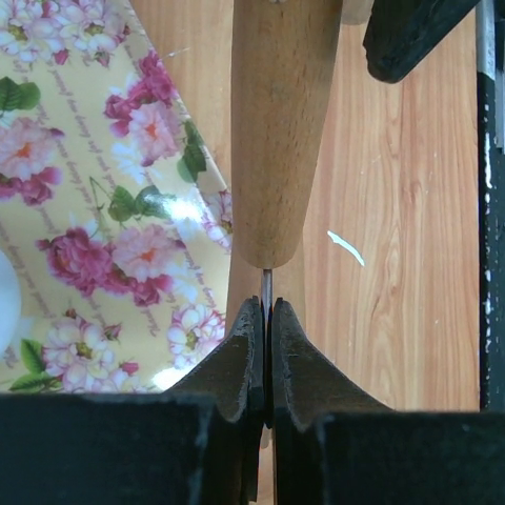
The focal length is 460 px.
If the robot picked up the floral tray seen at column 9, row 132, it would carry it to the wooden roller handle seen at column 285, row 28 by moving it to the right in the frame.
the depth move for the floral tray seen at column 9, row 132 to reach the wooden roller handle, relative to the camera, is closer
